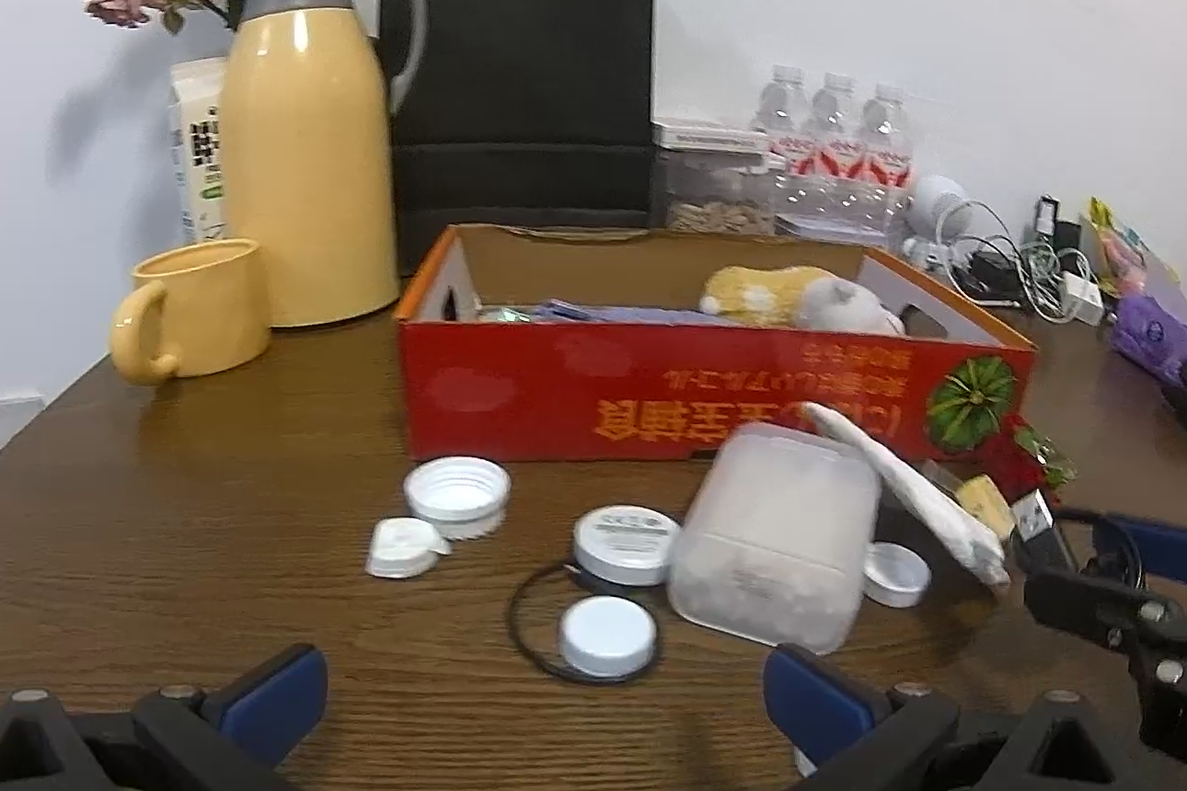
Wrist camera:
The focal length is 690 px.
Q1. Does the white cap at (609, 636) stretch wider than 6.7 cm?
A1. nope

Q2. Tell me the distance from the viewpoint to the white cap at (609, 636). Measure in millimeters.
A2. It's 216 mm away.

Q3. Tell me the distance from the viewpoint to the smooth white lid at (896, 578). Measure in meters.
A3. About 0.237 m.

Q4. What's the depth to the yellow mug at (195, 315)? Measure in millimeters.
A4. I'd estimate 407 mm.

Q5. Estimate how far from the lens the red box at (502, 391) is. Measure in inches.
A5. The red box at (502, 391) sits about 12.0 in away.

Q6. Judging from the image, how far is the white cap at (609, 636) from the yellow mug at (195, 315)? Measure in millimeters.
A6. Roughly 356 mm in a straight line.

